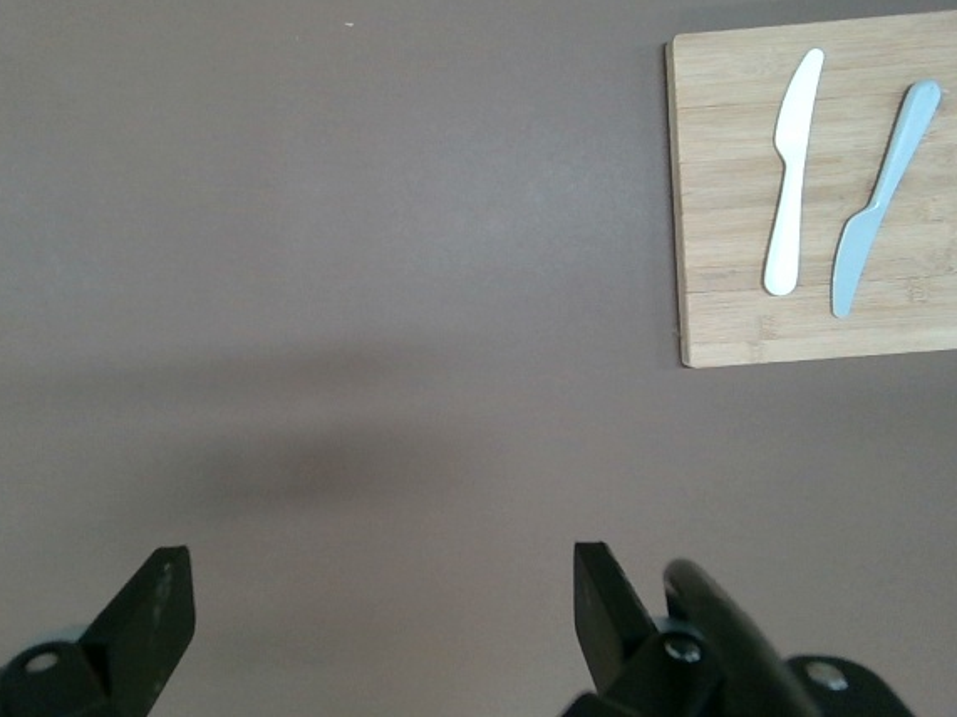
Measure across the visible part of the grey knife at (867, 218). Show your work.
Actual span ≈ 16.7 cm
Edge pixels: (831, 305), (927, 81)
Span in the image = √((927 - 831)² + (305 - 81)²) = 244 px
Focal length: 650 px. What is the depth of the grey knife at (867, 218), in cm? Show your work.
Distance = focal length · actual span / span in the image = 650 · 16.7 / 244 = 44.5 cm
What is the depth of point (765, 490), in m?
0.489
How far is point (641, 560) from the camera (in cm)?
49.4
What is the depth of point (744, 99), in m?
0.453
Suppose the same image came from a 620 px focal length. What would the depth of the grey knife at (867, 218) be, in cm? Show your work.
Distance = focal length · actual span / span in the image = 620 · 16.7 / 244 = 42.4 cm
